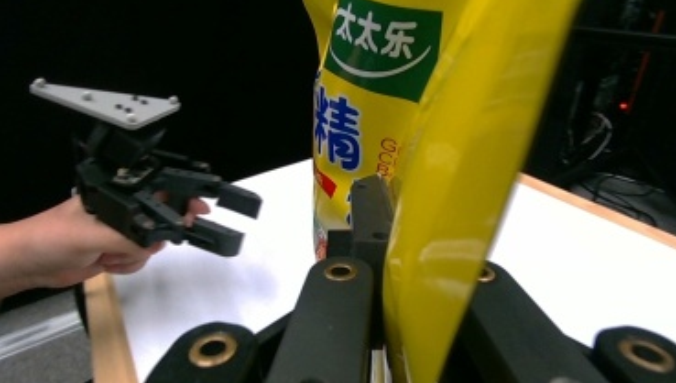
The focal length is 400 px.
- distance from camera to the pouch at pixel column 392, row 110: 5.0 in
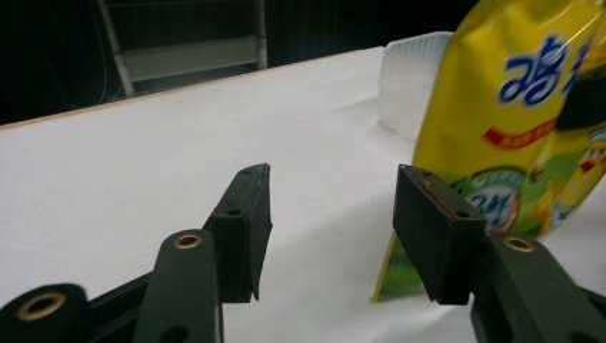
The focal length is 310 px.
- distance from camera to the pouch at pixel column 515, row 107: 5.0 in
